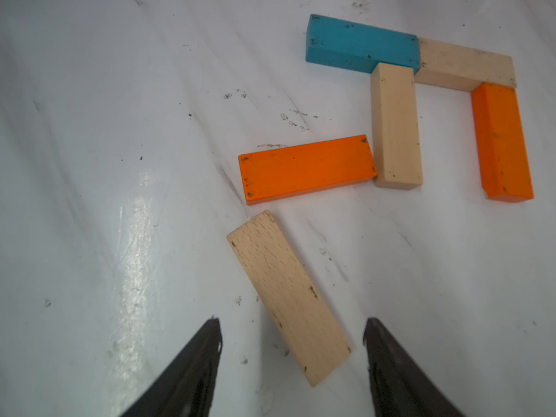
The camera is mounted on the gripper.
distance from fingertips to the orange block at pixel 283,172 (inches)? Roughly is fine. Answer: about 3 inches
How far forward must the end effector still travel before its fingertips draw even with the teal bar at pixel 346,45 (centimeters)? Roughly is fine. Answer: about 15 centimeters
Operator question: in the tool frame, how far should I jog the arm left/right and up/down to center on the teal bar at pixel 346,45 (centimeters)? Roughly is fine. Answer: right: 4 centimeters / up: 11 centimeters
